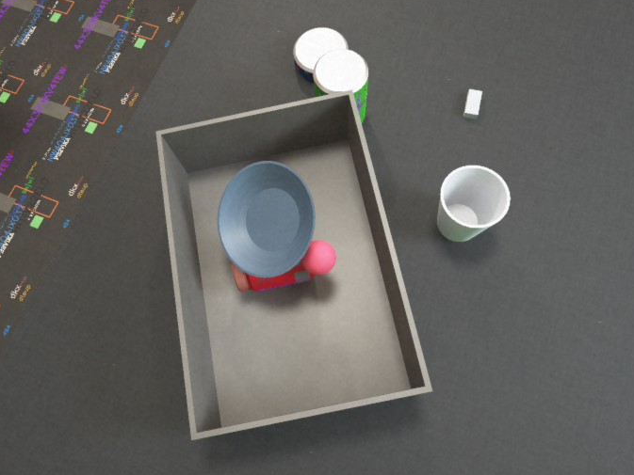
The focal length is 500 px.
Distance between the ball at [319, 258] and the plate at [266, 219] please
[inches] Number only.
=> 3.4
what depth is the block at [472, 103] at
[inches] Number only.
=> 29.8
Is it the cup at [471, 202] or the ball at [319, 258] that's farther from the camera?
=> cup
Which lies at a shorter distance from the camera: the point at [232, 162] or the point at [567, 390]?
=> point at [567, 390]
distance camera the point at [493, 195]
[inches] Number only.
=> 25.8
